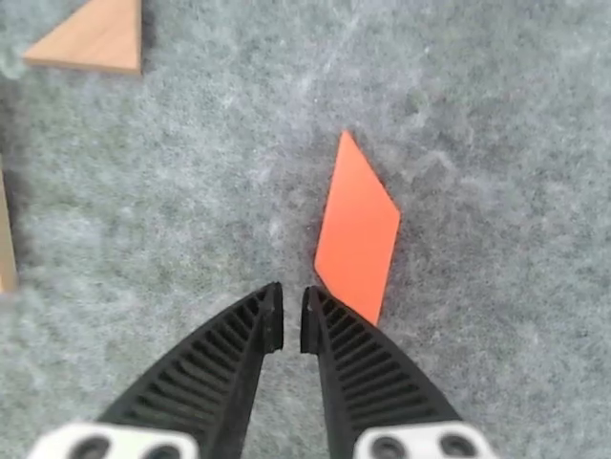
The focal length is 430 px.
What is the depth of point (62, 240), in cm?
14.7
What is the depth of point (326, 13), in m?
0.15
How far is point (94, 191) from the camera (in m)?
0.15
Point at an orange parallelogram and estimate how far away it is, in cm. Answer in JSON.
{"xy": [358, 229], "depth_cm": 14.7}
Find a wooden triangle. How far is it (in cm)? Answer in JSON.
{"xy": [95, 38], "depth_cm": 13.8}
